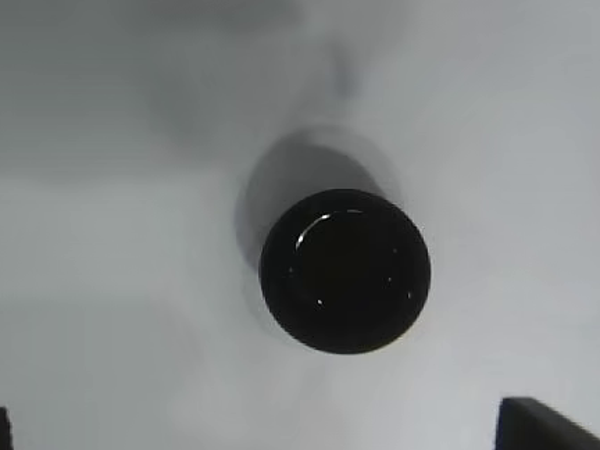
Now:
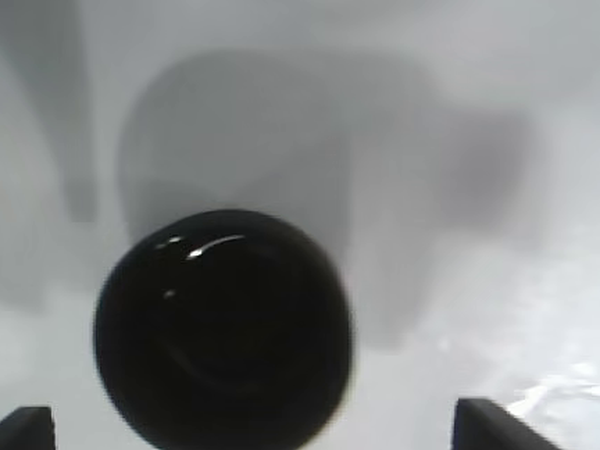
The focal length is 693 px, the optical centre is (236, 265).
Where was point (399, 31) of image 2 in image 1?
out of view
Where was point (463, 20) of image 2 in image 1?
out of view
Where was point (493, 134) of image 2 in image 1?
out of view
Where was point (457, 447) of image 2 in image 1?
on the gripper
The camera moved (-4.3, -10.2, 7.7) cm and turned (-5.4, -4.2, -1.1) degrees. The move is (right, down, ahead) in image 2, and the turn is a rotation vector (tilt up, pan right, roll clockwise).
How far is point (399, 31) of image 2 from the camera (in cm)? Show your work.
Match in image 1: out of view, so can't triangulate
Depth ~ 13.6 cm
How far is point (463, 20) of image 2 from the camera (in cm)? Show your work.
Match in image 1: out of view, so can't triangulate
Depth ~ 13.4 cm
